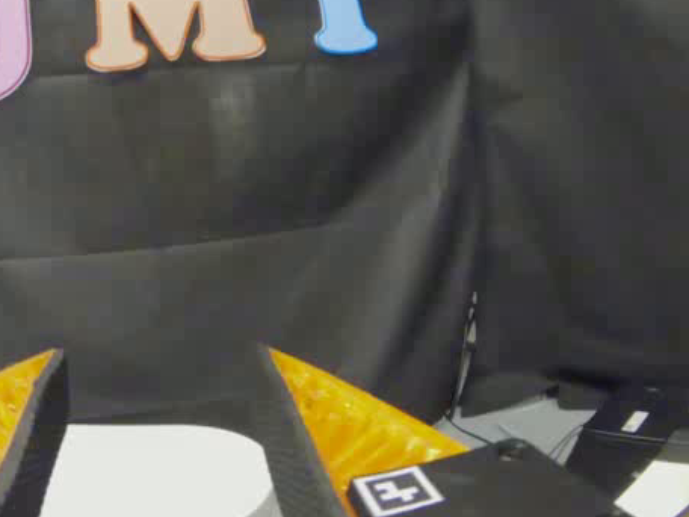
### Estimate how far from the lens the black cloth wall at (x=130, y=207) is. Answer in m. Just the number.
0.789

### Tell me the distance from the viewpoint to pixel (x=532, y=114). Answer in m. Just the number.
1.020

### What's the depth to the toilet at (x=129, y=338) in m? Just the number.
No toilet in view.

